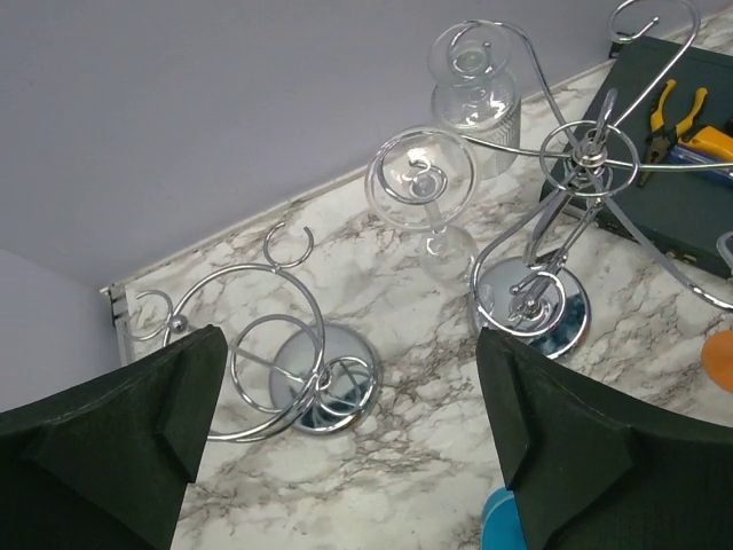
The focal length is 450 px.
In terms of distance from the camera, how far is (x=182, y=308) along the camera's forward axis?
0.672 meters

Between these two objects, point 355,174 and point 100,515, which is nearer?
point 100,515

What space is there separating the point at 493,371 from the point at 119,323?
70.9 cm

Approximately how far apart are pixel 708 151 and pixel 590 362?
0.291 metres

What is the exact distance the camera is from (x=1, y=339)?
52.4 centimetres

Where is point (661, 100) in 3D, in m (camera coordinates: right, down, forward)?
(0.377, -0.233, 0.575)

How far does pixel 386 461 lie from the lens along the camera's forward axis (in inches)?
21.04

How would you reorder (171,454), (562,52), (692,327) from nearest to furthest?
1. (171,454)
2. (692,327)
3. (562,52)

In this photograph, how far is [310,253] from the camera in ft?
2.171

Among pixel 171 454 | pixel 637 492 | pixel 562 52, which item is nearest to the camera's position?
pixel 637 492

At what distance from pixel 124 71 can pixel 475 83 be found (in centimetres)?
36.0

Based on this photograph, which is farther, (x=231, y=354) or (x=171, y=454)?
(x=231, y=354)

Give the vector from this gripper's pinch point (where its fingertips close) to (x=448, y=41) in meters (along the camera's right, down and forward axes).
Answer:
(0.061, -0.184, 0.159)

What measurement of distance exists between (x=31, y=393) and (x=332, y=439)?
37.1 cm

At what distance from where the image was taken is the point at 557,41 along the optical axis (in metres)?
0.625

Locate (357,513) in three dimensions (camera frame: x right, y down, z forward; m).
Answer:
(-0.014, 0.271, 0.520)

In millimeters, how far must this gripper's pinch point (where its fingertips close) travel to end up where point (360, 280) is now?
481

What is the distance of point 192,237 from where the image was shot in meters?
0.708

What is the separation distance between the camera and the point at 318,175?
696 millimetres

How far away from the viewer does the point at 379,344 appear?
1.935ft

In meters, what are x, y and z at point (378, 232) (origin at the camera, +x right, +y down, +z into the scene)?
(0.012, -0.070, 0.652)

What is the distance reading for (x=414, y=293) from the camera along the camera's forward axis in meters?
0.606

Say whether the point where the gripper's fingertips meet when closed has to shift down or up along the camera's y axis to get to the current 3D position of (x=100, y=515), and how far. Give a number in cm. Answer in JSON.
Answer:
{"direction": "down", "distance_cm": 2.4}

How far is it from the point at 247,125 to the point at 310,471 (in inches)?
17.27

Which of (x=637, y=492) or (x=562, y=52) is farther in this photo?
(x=562, y=52)

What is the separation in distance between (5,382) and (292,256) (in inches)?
14.70

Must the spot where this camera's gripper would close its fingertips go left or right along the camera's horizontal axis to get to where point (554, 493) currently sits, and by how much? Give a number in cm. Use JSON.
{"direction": "right", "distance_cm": 4.4}
